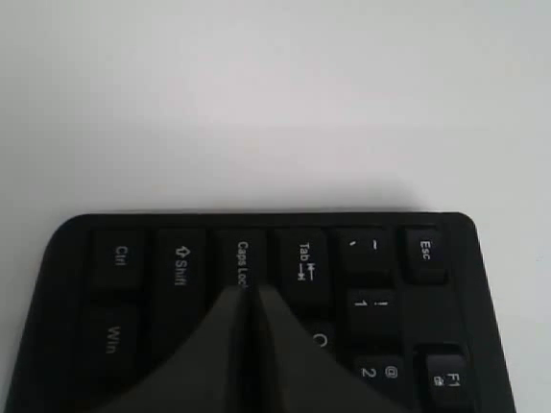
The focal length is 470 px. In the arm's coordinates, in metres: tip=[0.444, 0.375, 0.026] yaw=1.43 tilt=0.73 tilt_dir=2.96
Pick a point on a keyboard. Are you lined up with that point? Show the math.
Keyboard: at (385, 290)
Spot straight below the gripper: (241, 355)
Error right in the image ≈ 0.042 m
Error up in the image ≈ 0.017 m
Image right, in the arm's axes = (cos(yaw), sin(yaw)) = (cos(1.43), sin(1.43)) = (0.140, 0.990)
Image up, in the arm's axes = (-sin(yaw), cos(yaw)) = (-0.990, 0.140)
Move = error right * image right + error up * image up = 0.042 * (0.140, 0.990) + 0.017 * (-0.990, 0.140) = (-0.011, 0.044) m
New position = tip + move = (0.444, 0.375) + (-0.011, 0.044) = (0.433, 0.419) m
Length of the move = sqrt((-0.011)^2 + 0.044^2) = 0.045 m
Lined up (within 0.02 m)? 0.045 >= 0.02, so no
